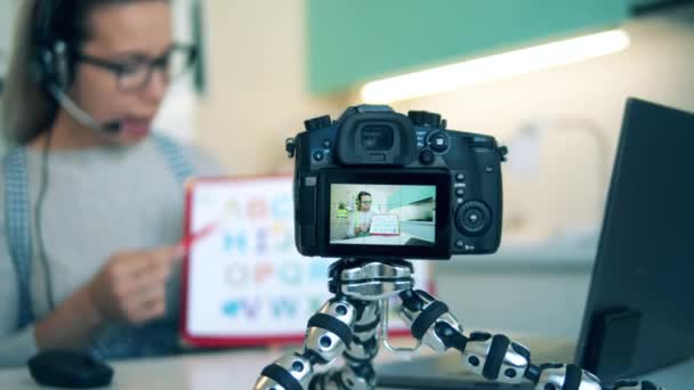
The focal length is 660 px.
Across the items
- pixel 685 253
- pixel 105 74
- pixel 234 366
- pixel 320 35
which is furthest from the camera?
pixel 320 35

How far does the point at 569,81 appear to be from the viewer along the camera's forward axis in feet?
4.78

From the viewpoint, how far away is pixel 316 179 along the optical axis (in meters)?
0.49

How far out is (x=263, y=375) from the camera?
468 millimetres

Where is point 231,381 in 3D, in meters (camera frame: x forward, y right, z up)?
(0.66, -0.12, -0.19)

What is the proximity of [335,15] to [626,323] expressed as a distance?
1254 mm

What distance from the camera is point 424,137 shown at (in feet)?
1.64

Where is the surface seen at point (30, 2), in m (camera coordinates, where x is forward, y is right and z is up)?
(0.97, -0.47, 0.28)

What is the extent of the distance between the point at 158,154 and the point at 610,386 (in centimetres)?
81

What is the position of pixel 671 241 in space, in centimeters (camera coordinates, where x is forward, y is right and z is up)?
(58, 28, -4)

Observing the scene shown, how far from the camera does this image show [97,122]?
0.99m

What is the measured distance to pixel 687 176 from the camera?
1.90 feet

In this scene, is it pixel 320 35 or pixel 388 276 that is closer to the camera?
pixel 388 276

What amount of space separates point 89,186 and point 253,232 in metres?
0.32

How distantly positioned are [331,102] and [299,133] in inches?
53.8

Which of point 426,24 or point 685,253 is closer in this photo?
point 685,253

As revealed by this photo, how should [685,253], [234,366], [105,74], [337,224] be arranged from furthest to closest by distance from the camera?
[105,74] → [234,366] → [685,253] → [337,224]

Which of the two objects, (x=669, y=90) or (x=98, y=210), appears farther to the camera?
(x=669, y=90)

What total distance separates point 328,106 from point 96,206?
943mm

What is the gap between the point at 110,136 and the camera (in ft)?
3.32

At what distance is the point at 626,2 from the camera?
43.5 inches

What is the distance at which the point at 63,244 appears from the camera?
964 mm

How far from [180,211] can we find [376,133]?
626mm
